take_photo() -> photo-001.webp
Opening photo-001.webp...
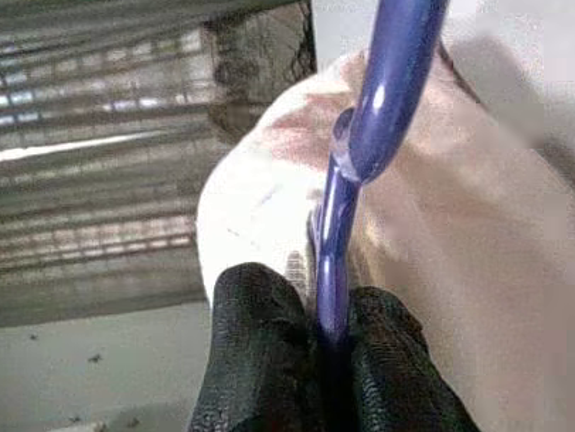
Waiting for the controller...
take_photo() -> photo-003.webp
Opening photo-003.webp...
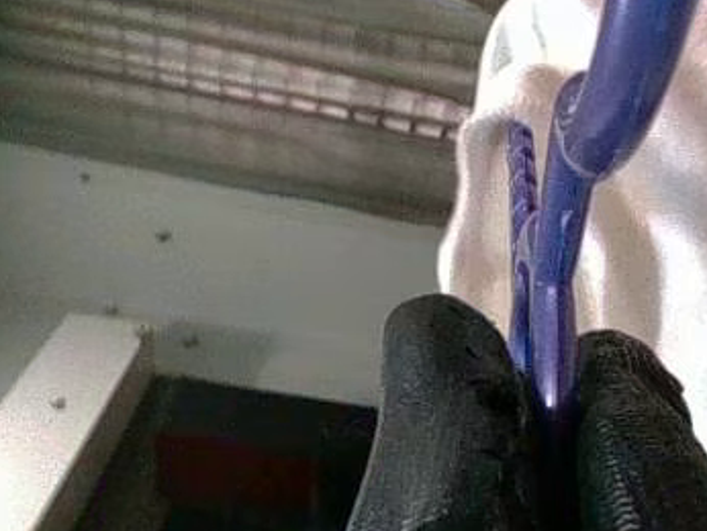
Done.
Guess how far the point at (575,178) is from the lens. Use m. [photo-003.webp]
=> 0.074 m
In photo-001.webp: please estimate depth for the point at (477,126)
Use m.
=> 0.180 m
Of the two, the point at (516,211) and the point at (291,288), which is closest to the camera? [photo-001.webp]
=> the point at (291,288)
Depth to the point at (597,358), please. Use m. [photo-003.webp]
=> 0.083 m
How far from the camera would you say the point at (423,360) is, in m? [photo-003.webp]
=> 0.077 m
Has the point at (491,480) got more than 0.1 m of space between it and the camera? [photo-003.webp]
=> no
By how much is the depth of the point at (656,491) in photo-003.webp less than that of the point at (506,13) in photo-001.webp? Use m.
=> 0.136 m
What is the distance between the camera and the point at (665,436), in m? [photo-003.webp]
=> 0.068 m
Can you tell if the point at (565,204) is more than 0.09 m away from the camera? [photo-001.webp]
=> yes
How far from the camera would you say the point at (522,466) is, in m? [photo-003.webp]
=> 0.066 m
